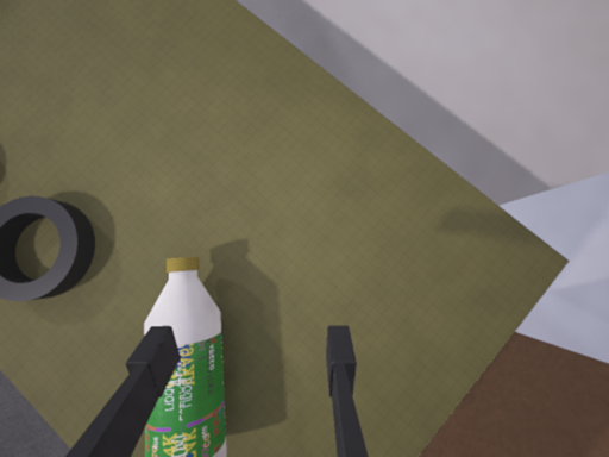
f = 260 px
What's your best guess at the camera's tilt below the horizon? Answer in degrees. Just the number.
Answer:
83
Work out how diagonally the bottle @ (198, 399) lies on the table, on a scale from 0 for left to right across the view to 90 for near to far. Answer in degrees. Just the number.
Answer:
85
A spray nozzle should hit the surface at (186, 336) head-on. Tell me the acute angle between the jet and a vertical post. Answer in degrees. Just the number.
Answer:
28
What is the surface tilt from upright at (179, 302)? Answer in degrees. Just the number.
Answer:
57
